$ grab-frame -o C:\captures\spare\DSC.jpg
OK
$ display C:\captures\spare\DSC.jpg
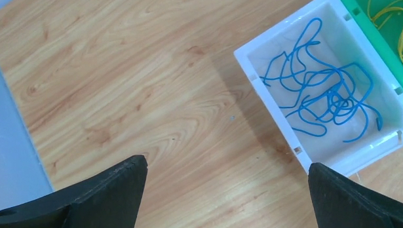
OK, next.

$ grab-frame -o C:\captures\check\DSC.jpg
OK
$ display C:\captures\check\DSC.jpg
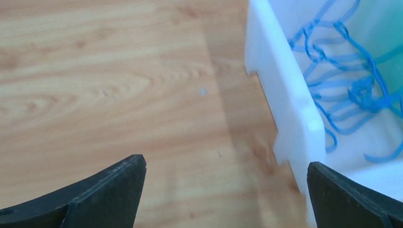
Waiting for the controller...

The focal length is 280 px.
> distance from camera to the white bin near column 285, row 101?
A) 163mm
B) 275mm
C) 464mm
A
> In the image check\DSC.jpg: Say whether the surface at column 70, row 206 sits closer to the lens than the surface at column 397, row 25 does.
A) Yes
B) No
A
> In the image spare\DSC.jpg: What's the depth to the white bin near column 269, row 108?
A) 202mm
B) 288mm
B
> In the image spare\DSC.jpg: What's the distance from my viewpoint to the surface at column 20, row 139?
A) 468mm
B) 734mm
A
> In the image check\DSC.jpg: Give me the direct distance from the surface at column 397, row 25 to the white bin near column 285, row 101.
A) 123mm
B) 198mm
A
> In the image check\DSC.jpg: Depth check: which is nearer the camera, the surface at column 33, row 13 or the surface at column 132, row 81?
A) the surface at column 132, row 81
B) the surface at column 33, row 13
A
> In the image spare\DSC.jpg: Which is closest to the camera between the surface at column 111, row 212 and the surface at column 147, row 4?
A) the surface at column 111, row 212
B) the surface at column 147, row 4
A
